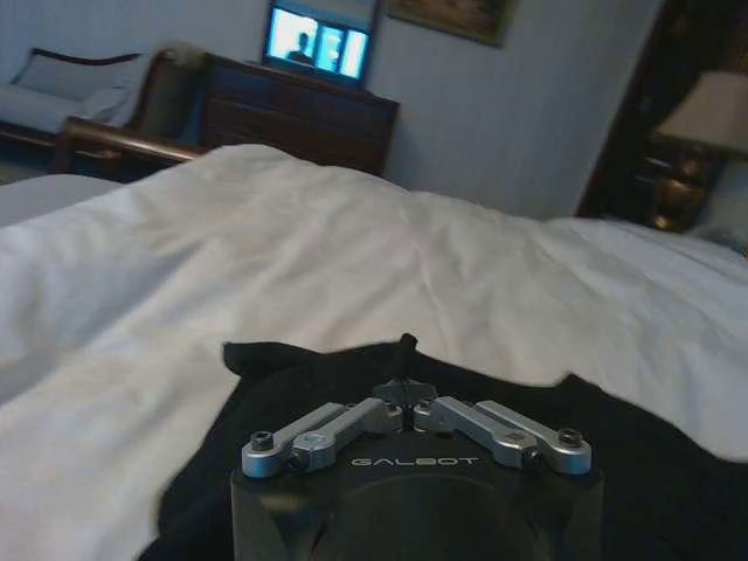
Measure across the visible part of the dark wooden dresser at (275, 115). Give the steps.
True size ≈ 110.9 cm
Opposite edges: (203, 99), (389, 140)
Size in pixels = √((389 - 203)² + (140 - 99)²) = 190 px
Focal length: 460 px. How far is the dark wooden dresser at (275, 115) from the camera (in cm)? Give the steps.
Depth = focal length · true size / size in pixels = 460 · 110.9 / 190 = 268.5 cm
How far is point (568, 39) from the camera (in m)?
3.10
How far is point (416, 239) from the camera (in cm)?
81.3
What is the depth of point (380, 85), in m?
3.15
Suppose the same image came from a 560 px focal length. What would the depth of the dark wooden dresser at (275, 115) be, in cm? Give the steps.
Depth = focal length · true size / size in pixels = 560 · 110.9 / 190 = 326.9 cm
